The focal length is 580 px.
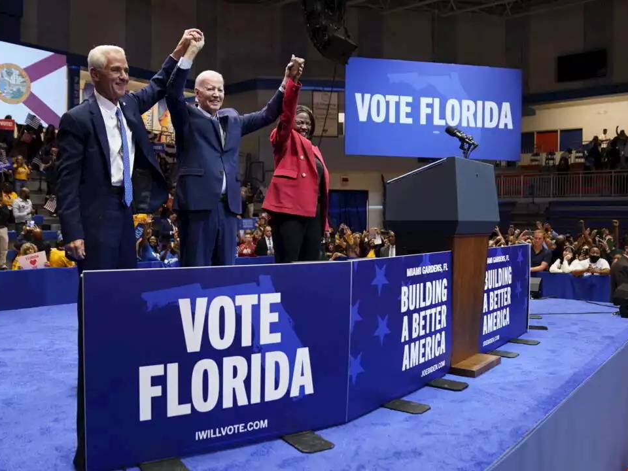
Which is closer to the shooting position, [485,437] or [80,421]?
[80,421]

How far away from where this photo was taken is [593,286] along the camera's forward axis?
22.9 ft

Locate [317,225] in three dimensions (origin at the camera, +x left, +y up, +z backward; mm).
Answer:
(-17, 51, -2934)

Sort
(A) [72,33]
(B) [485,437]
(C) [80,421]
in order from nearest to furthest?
1. (C) [80,421]
2. (B) [485,437]
3. (A) [72,33]

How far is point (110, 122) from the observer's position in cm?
210

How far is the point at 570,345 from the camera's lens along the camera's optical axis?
10.6 ft

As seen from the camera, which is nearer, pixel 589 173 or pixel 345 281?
pixel 345 281

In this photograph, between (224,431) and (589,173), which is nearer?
(224,431)

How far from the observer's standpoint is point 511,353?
302 cm

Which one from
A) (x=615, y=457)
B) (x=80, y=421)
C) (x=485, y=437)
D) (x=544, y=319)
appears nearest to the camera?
(x=80, y=421)

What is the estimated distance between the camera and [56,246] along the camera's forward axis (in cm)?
789

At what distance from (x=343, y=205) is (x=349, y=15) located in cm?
577

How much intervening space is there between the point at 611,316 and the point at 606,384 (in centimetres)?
175

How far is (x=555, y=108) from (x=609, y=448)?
1815 centimetres

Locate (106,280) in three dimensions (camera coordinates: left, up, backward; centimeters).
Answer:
(53, -12, -145)

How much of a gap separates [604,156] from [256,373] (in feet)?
54.9

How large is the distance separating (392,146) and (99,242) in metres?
4.58

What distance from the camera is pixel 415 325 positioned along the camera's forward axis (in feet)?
7.57

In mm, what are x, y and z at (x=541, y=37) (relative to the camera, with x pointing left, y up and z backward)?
(-6904, 6023, -17961)

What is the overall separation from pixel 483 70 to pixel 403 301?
16.4ft

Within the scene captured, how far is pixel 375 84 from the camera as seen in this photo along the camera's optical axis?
20.0ft

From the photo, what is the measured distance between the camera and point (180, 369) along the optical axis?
1594mm

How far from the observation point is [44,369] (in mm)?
2573
